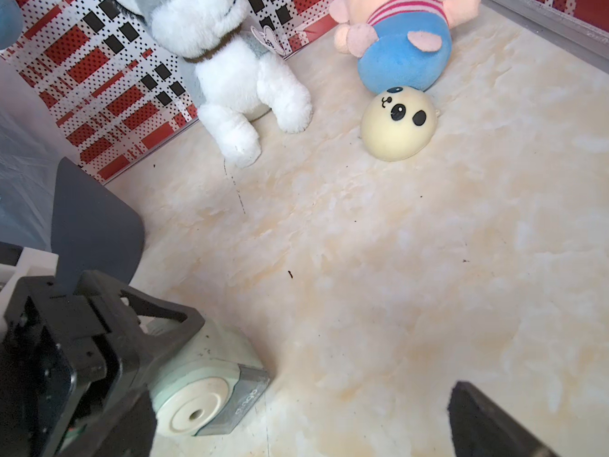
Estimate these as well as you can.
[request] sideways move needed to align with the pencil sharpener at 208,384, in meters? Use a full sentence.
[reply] The left/right displacement of the pencil sharpener at 208,384 relative to the tool tip is 0.058 m to the left.
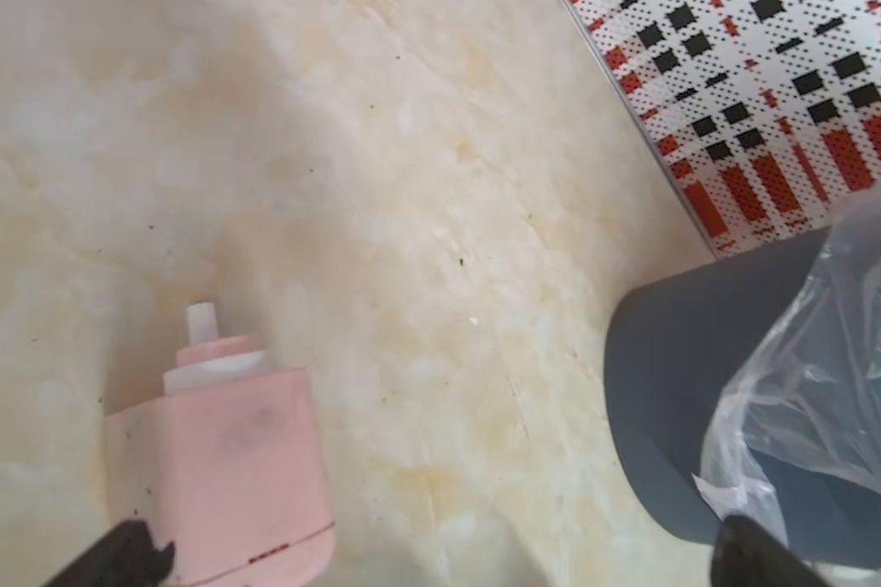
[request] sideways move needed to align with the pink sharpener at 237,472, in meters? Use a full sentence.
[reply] The left/right displacement of the pink sharpener at 237,472 relative to the tool tip is 0.060 m to the left.
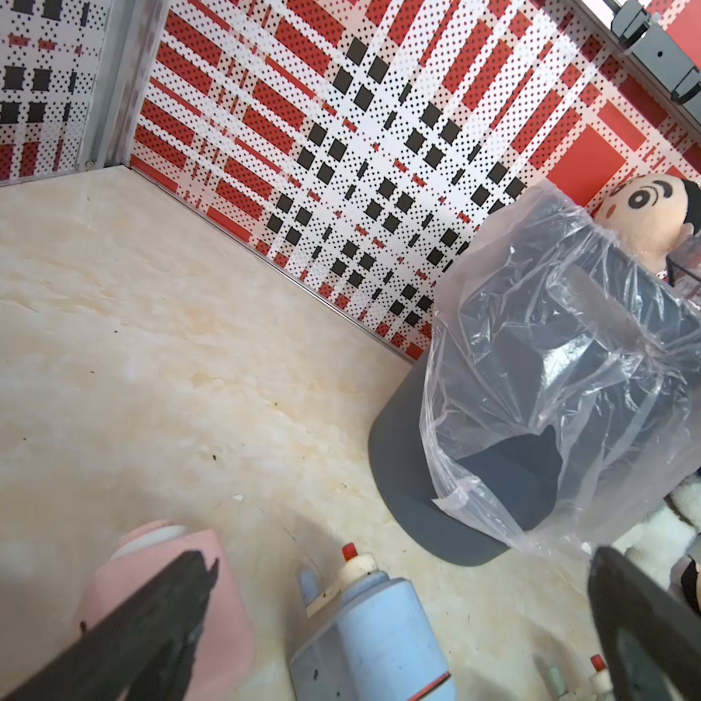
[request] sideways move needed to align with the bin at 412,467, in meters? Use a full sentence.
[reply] The left/right displacement of the bin at 412,467 relative to the tool tip is 0.014 m to the right.
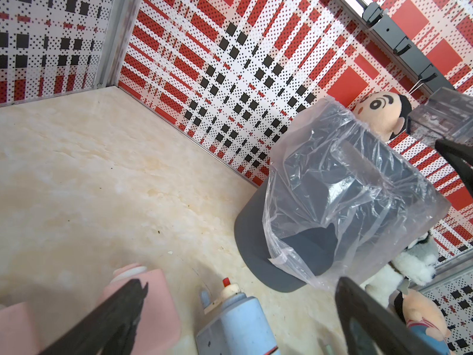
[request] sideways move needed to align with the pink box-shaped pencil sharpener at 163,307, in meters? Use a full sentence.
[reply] The left/right displacement of the pink box-shaped pencil sharpener at 163,307 relative to the tool tip is 0.068 m to the left.
